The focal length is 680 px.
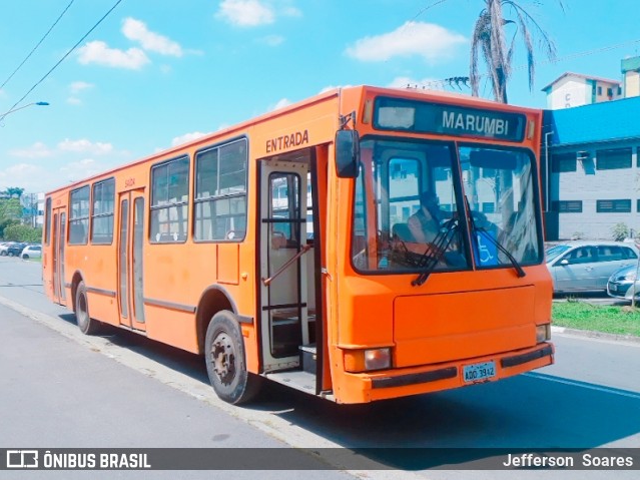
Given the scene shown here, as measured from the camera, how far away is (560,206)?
36.9 m

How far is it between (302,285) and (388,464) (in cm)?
223

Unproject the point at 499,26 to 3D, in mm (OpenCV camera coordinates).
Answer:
(5573, -6632, 21082)

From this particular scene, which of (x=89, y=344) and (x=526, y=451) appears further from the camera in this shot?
(x=89, y=344)

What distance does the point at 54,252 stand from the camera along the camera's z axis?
14.9 m

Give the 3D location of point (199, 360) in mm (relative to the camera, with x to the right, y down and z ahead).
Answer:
(-1817, 1817, 10249)

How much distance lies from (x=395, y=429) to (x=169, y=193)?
4.43 metres

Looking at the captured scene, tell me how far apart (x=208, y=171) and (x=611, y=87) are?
69.2 m

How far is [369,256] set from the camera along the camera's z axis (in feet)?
18.1

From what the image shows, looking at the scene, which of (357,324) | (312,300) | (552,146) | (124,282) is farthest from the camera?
(552,146)

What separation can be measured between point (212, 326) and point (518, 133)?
3.84 metres

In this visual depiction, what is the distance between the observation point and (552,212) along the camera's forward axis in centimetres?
3701

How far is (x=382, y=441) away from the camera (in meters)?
6.05

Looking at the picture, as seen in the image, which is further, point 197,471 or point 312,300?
point 312,300

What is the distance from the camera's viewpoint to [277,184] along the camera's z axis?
22.9 ft

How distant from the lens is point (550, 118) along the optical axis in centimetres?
3638

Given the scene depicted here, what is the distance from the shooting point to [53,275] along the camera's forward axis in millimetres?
15089

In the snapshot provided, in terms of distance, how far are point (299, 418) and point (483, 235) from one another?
8.59 ft

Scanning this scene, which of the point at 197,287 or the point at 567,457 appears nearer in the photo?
the point at 567,457

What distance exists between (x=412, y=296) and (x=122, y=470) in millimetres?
2725

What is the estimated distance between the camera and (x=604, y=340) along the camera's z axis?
11746 mm

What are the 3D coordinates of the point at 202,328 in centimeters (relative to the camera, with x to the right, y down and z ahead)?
(-138, 104, 798)

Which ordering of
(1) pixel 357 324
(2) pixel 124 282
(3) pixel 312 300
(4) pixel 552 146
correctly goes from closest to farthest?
(1) pixel 357 324, (3) pixel 312 300, (2) pixel 124 282, (4) pixel 552 146
